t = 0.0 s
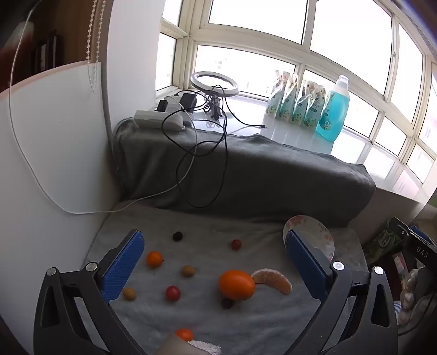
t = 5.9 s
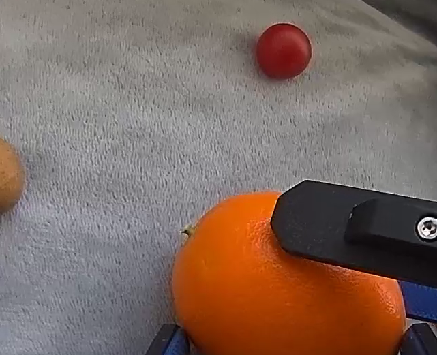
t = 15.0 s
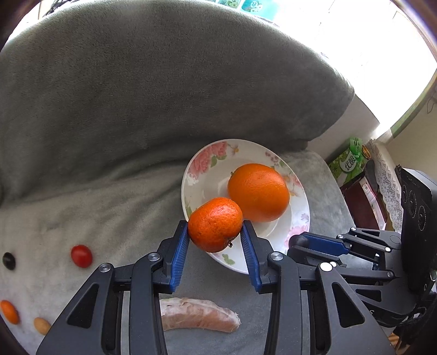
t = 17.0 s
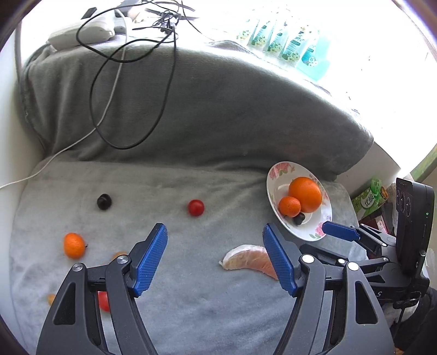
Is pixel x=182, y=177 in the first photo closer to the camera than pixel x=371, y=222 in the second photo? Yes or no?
no
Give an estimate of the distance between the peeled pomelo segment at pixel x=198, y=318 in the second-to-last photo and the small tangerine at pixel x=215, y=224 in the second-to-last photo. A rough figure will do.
11 cm
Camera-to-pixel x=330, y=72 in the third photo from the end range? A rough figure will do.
20 cm
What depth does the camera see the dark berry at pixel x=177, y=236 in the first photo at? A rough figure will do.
38 cm
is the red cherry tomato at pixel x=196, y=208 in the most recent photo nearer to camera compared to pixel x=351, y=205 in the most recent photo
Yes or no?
yes
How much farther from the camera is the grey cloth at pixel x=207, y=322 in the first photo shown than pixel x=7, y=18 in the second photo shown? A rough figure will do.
10 cm
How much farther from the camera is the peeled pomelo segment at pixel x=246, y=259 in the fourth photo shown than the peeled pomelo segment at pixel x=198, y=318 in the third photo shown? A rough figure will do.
10 cm
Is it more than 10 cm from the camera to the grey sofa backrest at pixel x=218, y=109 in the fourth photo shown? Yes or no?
yes
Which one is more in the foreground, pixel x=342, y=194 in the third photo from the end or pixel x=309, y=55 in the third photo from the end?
pixel x=342, y=194 in the third photo from the end
